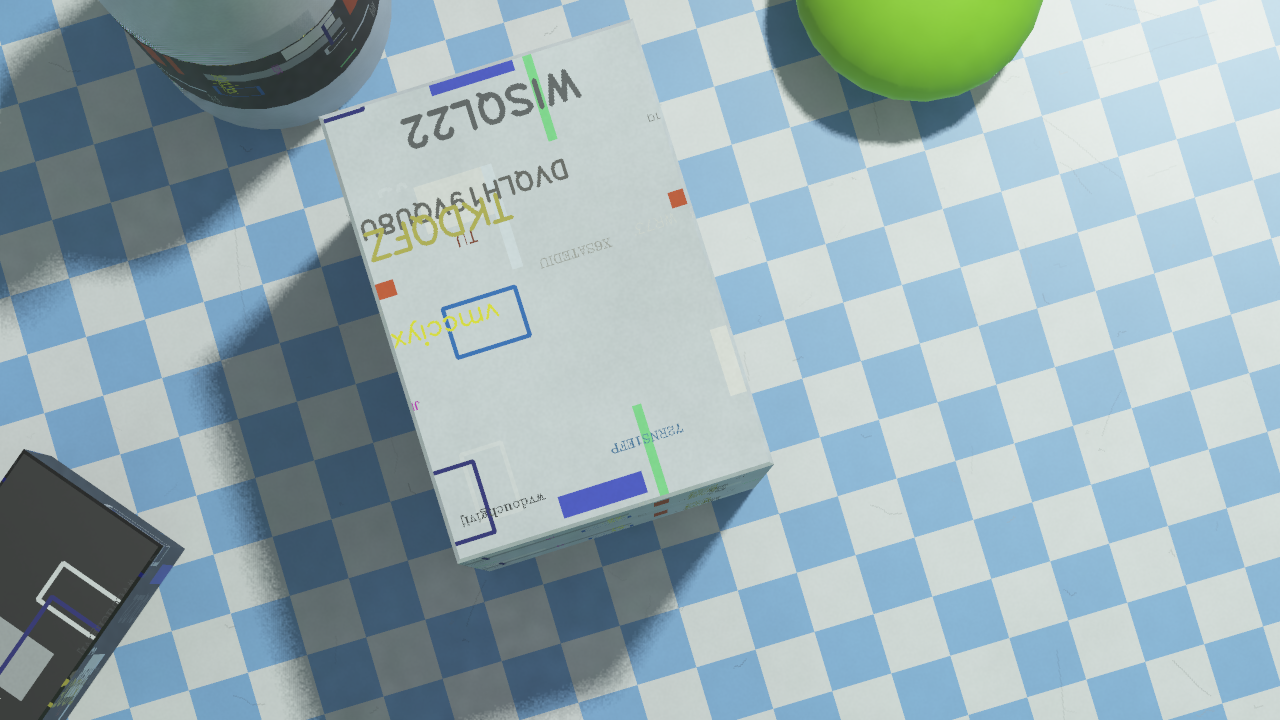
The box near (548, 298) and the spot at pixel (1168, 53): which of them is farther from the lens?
The spot at pixel (1168, 53).
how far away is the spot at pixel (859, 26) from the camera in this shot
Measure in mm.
925 mm.
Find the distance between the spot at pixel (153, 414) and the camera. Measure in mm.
968 mm.
